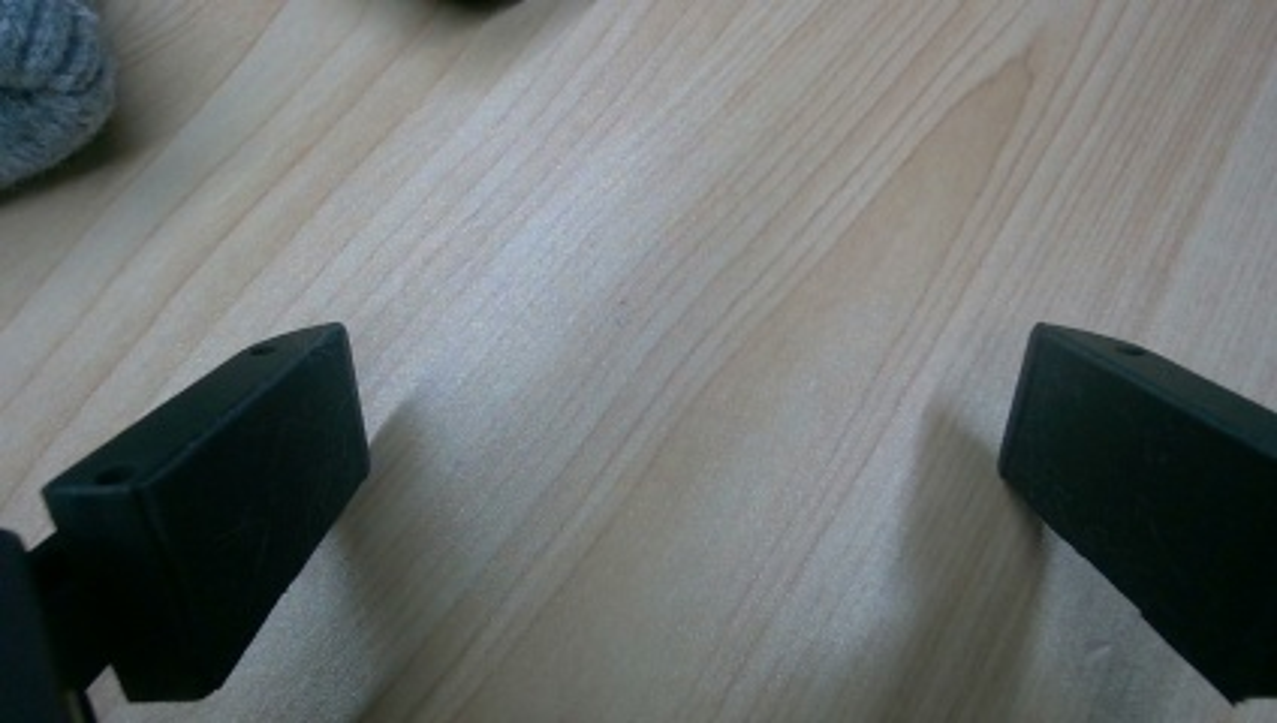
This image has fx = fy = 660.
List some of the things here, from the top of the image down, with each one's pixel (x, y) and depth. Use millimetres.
black object: [1161, 477]; 70 mm
black object: [173, 543]; 57 mm

